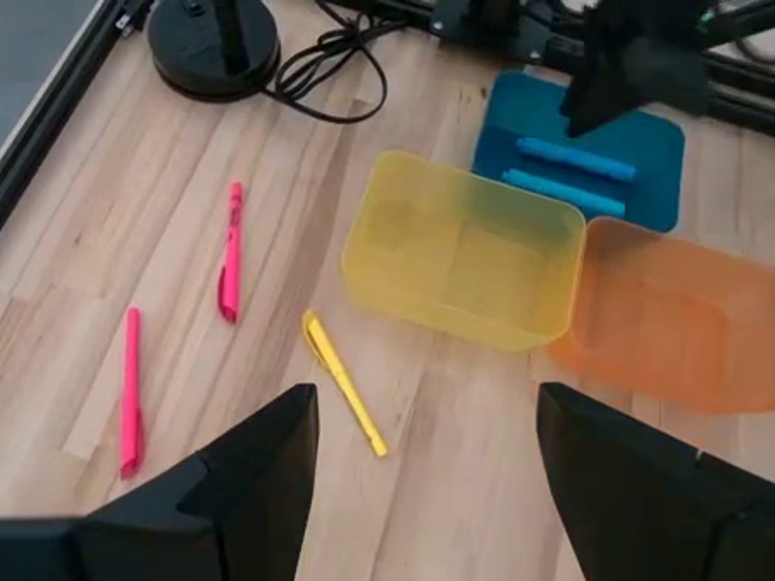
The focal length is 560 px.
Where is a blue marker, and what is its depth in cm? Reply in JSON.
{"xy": [536, 147], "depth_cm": 55.2}
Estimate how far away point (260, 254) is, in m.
0.497
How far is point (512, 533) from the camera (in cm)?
43.8
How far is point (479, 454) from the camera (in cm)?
45.7
